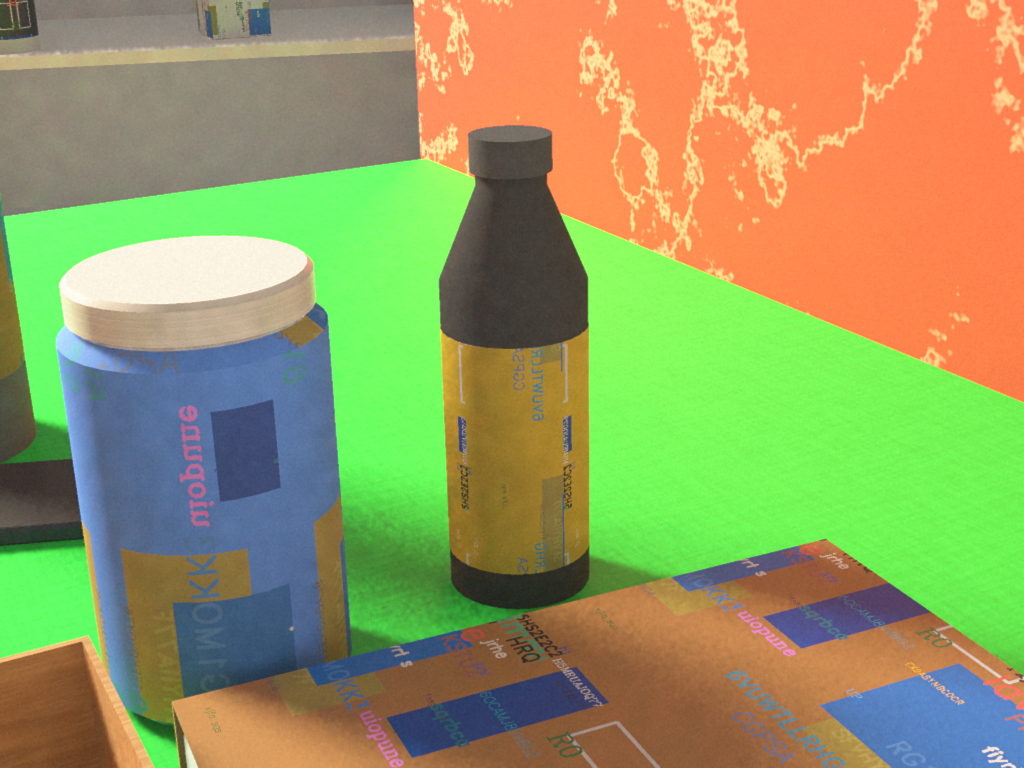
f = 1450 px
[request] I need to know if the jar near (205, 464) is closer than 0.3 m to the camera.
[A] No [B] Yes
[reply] A
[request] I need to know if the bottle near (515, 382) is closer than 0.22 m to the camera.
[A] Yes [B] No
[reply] B
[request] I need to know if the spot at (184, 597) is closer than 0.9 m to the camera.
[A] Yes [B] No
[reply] A
